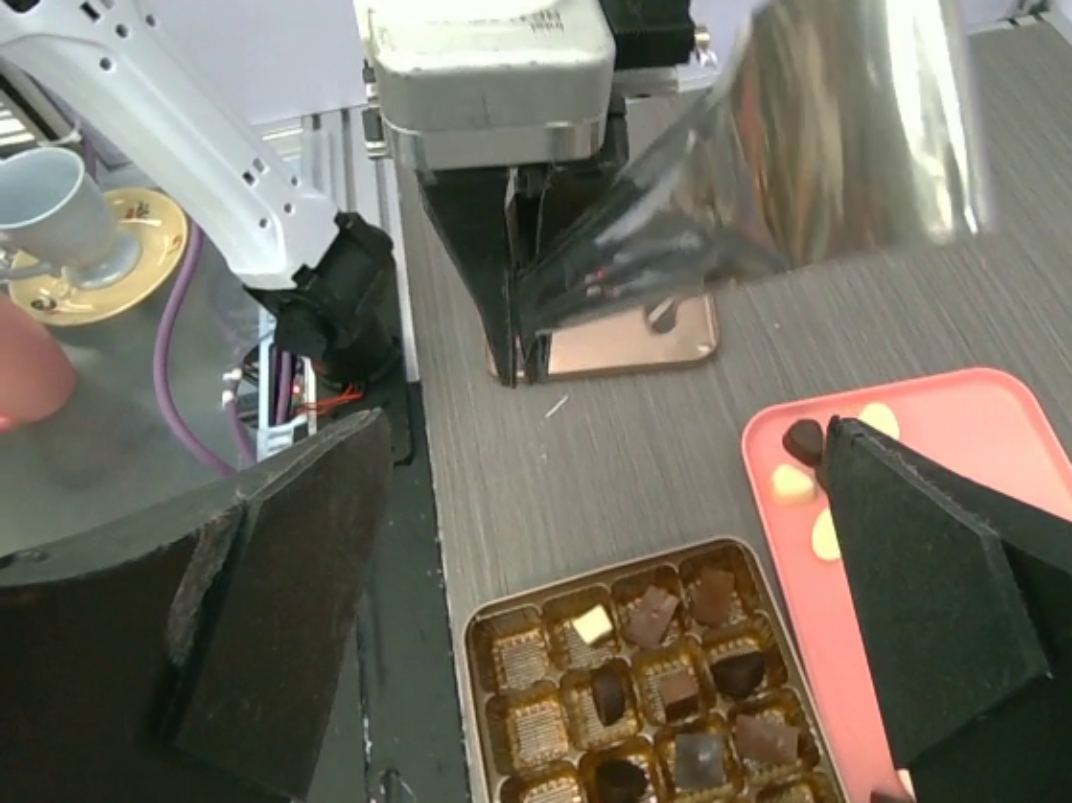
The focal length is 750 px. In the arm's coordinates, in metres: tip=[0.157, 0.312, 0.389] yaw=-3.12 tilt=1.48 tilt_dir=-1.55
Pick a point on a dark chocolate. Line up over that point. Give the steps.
Dark chocolate: at (739, 673)
Going straight down, the gripper lands at: (631, 714)
Error right in the picture ≈ 0.064 m
Error up in the picture ≈ 0.021 m
Picture right, in the arm's axes = (cos(yaw), sin(yaw)) = (cos(-3.12), sin(-3.12)) = (-1.000, -0.022)
Picture up, in the arm's axes = (-sin(yaw), cos(yaw)) = (0.022, -1.000)
Move = error right * picture right + error up * picture up = 0.064 * (-1.000, -0.022) + 0.021 * (0.022, -1.000) = (-0.064, -0.022) m
Target = tip + move = (0.157, 0.312) + (-0.064, -0.022) = (0.093, 0.290) m
Distance to move = sqrt((-0.064)^2 + (-0.022)^2) = 0.068 m
Lined up before moving (within 0.02 m)? 0.068 >= 0.02, so no
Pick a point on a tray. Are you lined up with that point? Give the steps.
Tray: at (543, 734)
Going straight down, the gripper lands at: (631, 714)
Error right in the picture ≈ -0.053 m
Error up in the picture ≈ -0.011 m
Picture right, in the arm's axes = (cos(yaw), sin(yaw)) = (cos(-3.12), sin(-3.12)) = (-1.000, -0.022)
Picture up, in the arm's axes = (-sin(yaw), cos(yaw)) = (0.022, -1.000)
Move = error right * picture right + error up * picture up = -0.053 * (-1.000, -0.022) + (-0.011) * (0.022, -1.000) = (0.053, 0.012) m
Target = tip + move = (0.157, 0.312) + (0.053, 0.012) = (0.210, 0.324) m
Distance to move = sqrt(0.053^2 + 0.012^2) = 0.054 m
Lined up (within 0.02 m)? 0.054 >= 0.02, so no
